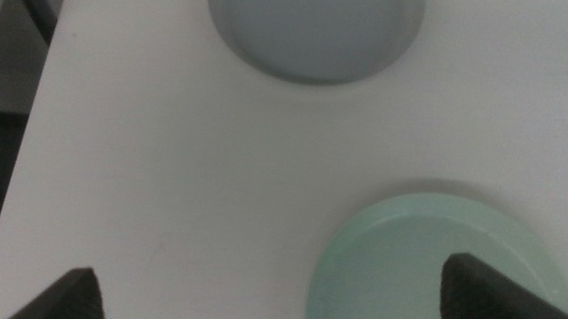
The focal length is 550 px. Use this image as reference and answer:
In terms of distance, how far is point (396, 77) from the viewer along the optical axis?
1.570 feet

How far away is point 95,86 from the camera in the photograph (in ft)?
1.509

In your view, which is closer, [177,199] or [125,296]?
[125,296]

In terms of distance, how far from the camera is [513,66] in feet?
1.599

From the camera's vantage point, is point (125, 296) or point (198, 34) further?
point (198, 34)

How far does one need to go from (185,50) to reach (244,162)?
118 mm

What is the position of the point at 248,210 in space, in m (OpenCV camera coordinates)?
(-0.027, 0.039, 0.422)

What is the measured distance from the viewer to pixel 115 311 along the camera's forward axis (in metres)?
0.388

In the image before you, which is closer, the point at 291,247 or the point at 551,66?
the point at 291,247

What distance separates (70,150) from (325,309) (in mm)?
232

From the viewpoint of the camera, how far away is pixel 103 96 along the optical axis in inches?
17.97

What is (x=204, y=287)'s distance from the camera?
0.397 m

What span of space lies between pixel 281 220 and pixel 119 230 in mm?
121

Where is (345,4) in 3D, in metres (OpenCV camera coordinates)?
(0.055, -0.141, 0.508)

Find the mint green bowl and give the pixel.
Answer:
(432, 287)

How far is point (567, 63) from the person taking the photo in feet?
1.608

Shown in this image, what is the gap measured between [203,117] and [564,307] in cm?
30.1

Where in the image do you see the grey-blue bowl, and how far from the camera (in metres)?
[317, 1], 0.507 metres

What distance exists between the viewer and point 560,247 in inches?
16.60
